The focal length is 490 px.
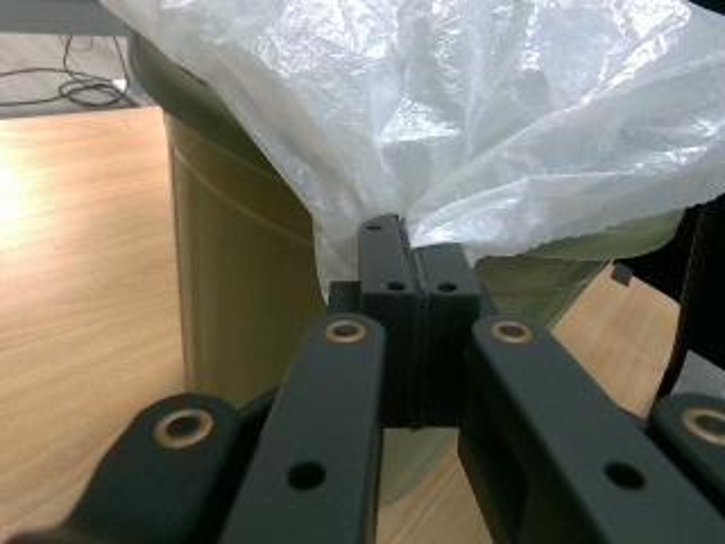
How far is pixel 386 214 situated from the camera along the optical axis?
12.3 centimetres

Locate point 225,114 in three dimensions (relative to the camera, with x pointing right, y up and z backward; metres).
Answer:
(-0.037, 0.042, -0.132)

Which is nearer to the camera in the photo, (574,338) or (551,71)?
(551,71)

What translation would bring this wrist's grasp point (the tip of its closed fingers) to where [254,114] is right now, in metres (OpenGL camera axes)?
(-0.034, 0.035, -0.016)

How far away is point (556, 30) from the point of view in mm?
141

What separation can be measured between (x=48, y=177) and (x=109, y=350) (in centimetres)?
21.2

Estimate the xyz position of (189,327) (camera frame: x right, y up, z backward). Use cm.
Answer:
(-7.6, -2.4, -21.8)

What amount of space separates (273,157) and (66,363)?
233 millimetres

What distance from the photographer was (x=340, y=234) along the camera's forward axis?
0.405 feet

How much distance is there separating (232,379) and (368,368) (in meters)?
0.15

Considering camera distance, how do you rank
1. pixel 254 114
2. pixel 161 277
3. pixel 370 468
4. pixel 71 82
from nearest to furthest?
pixel 370 468 < pixel 254 114 < pixel 161 277 < pixel 71 82

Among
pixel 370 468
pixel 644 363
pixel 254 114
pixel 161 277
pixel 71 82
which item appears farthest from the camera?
pixel 71 82

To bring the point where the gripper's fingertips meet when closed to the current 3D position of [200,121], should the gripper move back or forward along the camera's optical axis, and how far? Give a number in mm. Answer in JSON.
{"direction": "forward", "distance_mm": 26}

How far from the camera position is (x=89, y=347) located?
29.5cm

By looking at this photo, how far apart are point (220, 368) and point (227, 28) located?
0.440 ft

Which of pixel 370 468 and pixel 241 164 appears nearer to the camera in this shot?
pixel 370 468

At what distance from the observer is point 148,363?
0.30m

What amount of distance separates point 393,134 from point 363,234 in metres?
0.04

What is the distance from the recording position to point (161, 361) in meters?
0.30

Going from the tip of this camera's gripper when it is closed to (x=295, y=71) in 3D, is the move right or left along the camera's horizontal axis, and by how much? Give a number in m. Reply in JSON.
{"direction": "left", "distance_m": 0.024}

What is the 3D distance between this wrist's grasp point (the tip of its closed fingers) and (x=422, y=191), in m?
0.03

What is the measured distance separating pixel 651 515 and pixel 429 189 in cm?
9.3

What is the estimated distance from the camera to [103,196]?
420 mm

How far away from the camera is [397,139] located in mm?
129

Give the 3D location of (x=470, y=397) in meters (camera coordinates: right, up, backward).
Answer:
(0.018, -0.021, -0.082)

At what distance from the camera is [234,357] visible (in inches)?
7.83
